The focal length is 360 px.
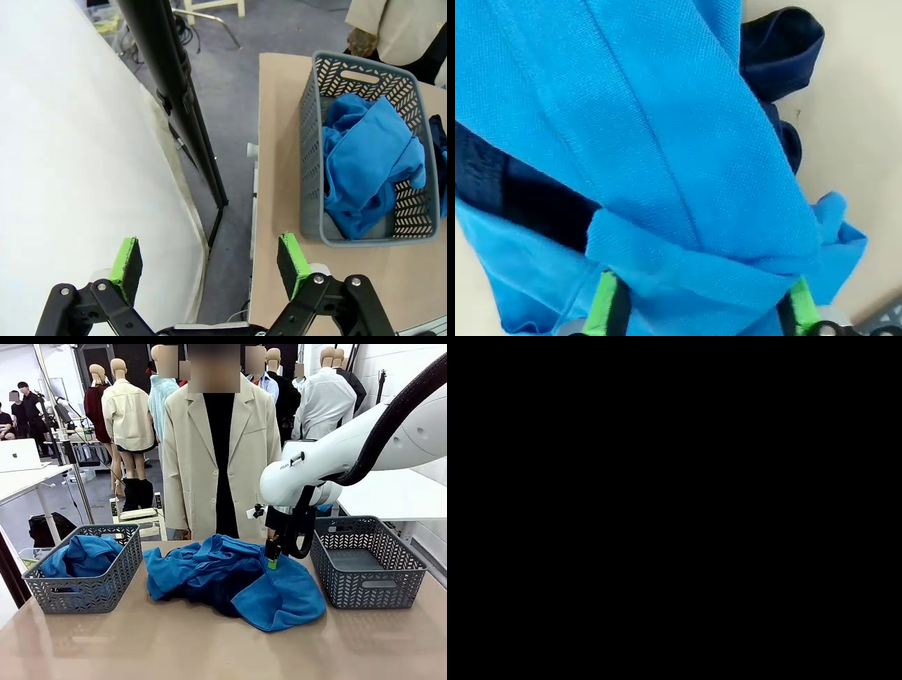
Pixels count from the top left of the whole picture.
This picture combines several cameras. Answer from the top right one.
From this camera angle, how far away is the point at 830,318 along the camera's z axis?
9.6 cm

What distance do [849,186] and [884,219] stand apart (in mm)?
33

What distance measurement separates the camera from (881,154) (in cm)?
18.7

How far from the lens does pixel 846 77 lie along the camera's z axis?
180 mm

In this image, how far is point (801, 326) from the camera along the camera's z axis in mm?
96

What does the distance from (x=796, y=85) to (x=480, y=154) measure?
0.16 meters

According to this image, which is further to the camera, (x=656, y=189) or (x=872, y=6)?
(x=872, y=6)

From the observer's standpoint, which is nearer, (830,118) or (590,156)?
(590,156)

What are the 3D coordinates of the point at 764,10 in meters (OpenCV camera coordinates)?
(0.044, -0.084, 0.178)

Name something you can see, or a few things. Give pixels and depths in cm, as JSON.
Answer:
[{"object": "tops", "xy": [642, 125], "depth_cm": 10.6}]

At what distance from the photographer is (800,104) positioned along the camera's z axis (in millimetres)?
188

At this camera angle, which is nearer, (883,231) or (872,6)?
(872,6)

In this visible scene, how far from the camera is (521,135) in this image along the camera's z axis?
109mm

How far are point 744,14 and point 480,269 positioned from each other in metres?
0.26

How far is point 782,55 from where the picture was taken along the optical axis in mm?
164

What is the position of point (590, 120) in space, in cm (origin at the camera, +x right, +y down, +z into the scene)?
(-2.6, -1.4, 10.6)

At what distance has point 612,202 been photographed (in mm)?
114

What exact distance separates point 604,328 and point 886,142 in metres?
0.18
